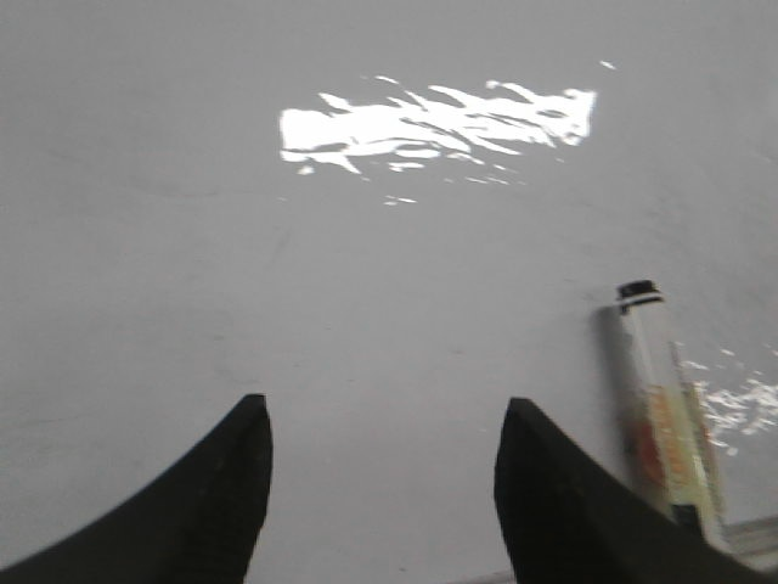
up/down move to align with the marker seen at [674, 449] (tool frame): 0.063 m down
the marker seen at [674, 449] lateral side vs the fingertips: Right
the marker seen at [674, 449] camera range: 0.214 m
